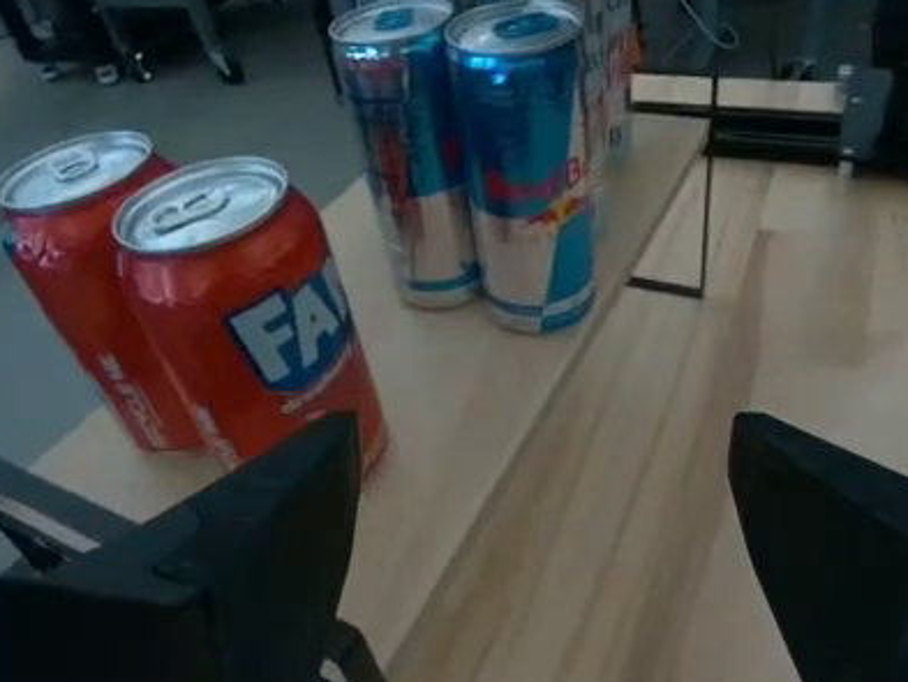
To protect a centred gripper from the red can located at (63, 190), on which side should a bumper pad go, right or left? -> left
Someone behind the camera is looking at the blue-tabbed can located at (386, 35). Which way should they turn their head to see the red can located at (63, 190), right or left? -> left
